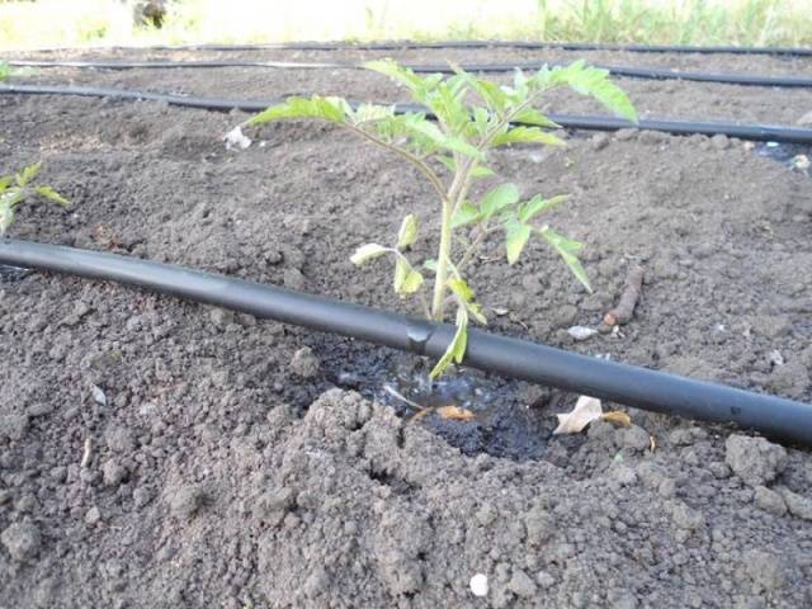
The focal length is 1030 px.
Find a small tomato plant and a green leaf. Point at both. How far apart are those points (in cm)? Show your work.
Small tomato plant: at (462, 166), depth: about 52.6 cm
Green leaf: at (305, 109), depth: about 47.2 cm
Difference across the image: about 7.7 cm
Depth difference = 52.6 - 47.2 = 5.4 cm
Total distance = sqrt(difference across the image^2 + depth difference^2) = sqrt(7.7^2 + 5.4^2) = 9.4 cm
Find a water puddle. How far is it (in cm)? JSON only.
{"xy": [472, 414], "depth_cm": 57.7}
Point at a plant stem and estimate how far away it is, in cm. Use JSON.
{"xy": [443, 261], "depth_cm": 55.5}
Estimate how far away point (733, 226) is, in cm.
75.9
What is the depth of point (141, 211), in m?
0.738
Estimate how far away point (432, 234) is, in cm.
72.2
